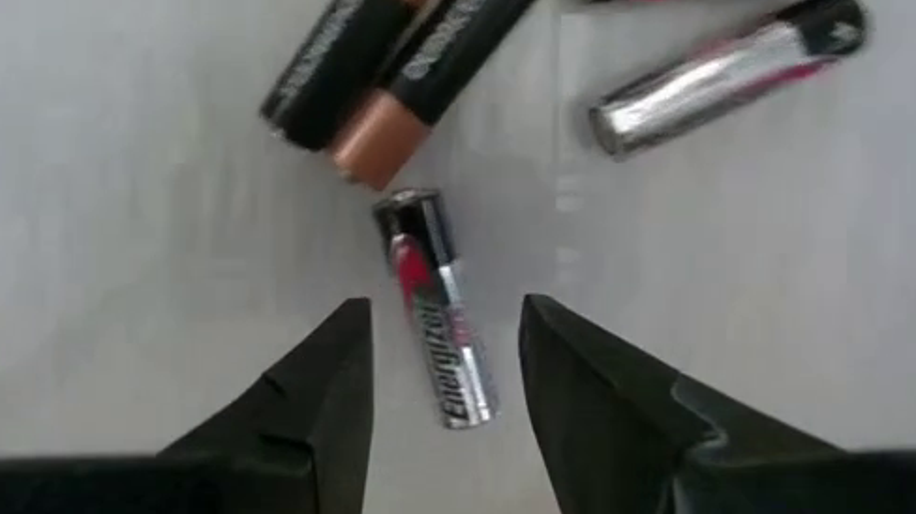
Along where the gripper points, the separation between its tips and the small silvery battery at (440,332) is 1.2cm.
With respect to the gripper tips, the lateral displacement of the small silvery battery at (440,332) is 0.1cm to the left.
